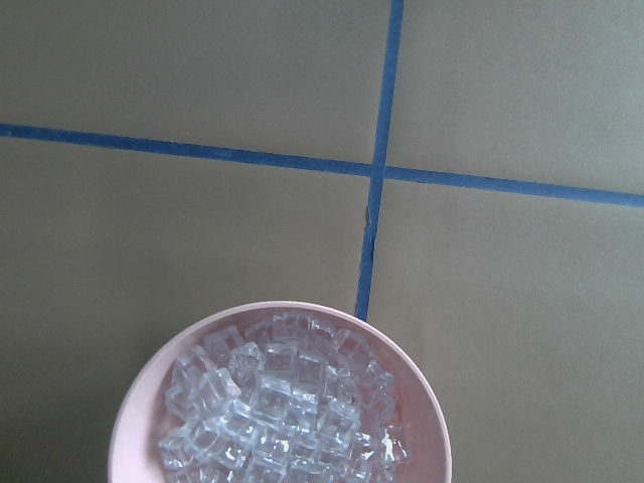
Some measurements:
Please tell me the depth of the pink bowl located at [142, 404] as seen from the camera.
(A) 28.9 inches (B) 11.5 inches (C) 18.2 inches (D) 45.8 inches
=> (B)
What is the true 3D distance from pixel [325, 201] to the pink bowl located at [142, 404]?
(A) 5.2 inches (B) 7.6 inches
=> (B)
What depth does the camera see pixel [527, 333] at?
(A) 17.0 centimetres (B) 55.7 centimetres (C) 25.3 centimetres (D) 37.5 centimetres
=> (D)
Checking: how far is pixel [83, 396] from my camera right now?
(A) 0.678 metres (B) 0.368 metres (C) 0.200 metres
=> (B)
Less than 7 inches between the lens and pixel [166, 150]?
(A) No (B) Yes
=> (A)
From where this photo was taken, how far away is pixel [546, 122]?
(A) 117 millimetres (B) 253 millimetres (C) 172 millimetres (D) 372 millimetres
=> (D)
